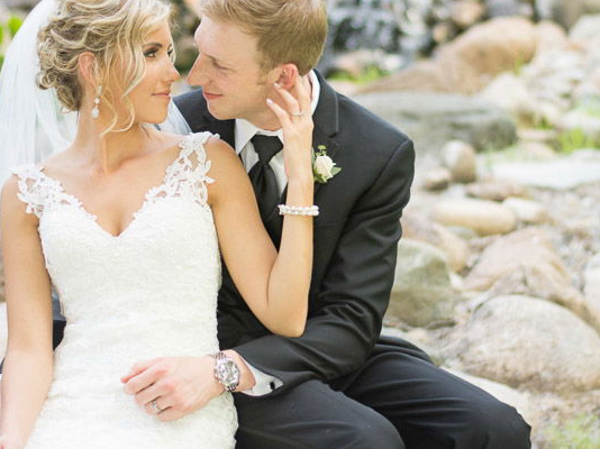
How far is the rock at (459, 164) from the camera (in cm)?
721.1
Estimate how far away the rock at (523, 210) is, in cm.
634.4
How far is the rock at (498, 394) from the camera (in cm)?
358.6
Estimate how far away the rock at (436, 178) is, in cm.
707.4
